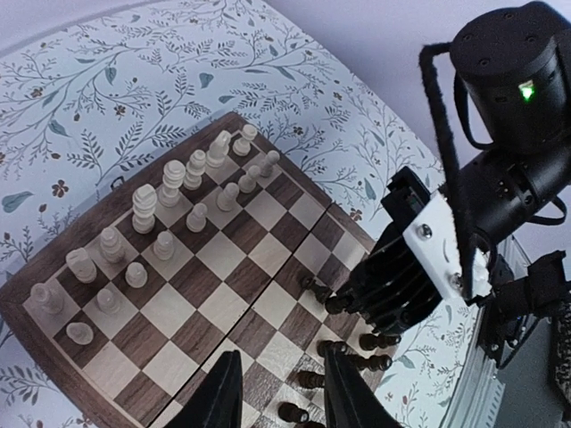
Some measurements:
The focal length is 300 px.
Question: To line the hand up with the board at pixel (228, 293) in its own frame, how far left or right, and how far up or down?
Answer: left: 4 cm; down: 7 cm

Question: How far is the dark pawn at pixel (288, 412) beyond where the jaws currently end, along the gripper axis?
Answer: 4 cm

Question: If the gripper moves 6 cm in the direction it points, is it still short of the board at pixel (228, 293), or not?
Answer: yes

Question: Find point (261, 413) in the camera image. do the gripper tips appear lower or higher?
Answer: higher

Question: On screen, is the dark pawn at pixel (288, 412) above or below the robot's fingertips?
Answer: below

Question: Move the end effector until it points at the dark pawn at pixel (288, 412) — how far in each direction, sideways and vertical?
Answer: right: 0 cm; down: 13 cm

